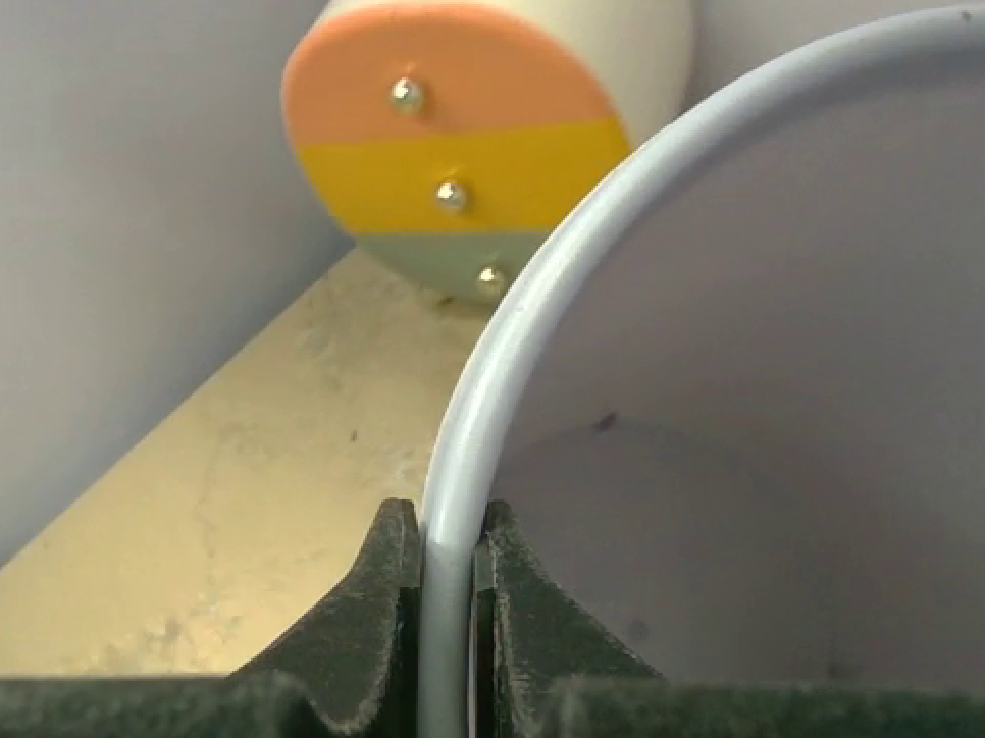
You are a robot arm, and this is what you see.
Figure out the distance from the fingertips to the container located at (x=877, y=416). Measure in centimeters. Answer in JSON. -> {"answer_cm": 11.1}
